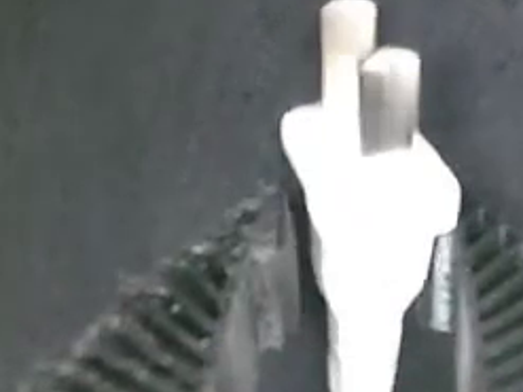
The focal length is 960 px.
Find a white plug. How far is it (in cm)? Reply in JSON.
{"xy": [382, 196], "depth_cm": 10.9}
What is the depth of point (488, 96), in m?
0.118
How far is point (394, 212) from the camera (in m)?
0.109
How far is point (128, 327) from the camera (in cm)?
9.8
